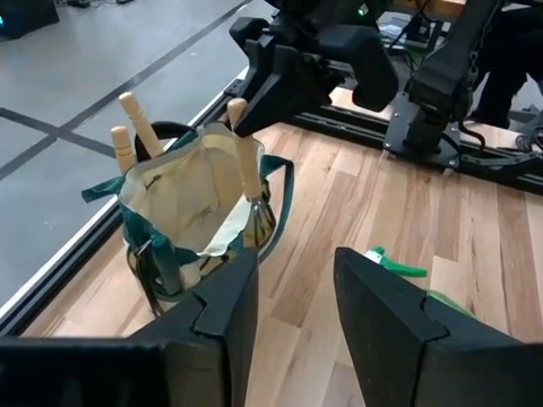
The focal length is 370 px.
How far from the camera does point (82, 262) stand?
0.449m

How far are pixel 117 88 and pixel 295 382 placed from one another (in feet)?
8.166

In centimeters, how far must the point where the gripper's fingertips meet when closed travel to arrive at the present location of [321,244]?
40.1

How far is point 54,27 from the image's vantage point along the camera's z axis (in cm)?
303.8

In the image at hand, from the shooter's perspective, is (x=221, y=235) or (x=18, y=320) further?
(x=18, y=320)

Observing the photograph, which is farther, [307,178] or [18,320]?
[307,178]

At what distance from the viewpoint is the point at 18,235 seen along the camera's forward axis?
4.924 ft

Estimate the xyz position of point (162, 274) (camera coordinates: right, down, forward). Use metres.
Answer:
(-0.092, 0.060, 0.306)

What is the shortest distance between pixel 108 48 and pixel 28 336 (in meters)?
3.000

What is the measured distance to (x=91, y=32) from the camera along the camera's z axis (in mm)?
3032

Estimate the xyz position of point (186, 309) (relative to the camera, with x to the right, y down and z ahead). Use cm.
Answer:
(-1.6, 2.0, 6.8)

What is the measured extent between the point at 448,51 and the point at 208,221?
0.420 m

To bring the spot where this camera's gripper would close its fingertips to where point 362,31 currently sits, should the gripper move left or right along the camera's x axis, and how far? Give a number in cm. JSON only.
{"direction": "right", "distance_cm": 4.9}

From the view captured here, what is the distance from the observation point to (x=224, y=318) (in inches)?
2.56

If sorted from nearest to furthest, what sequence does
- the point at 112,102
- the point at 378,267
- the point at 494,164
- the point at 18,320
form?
the point at 378,267 → the point at 18,320 → the point at 494,164 → the point at 112,102

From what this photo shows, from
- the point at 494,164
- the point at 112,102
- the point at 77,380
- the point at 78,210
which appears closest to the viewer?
the point at 77,380

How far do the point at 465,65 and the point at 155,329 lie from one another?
0.585 metres

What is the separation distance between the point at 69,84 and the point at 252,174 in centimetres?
258.8

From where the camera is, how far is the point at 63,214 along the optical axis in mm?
1601

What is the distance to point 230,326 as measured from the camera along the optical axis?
0.063 meters

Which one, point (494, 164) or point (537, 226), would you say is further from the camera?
point (494, 164)

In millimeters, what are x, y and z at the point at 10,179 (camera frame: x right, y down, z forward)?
(-1267, -118, 1741)

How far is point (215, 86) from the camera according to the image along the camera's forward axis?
8.236 ft

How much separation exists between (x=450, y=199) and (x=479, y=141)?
0.537 ft

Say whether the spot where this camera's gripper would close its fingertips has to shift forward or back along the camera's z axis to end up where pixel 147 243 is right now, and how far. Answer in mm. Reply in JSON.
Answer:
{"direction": "forward", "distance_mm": 175}

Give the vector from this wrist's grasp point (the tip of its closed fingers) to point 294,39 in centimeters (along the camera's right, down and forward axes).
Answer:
(1.1, -15.5, 19.2)

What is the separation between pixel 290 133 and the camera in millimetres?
684
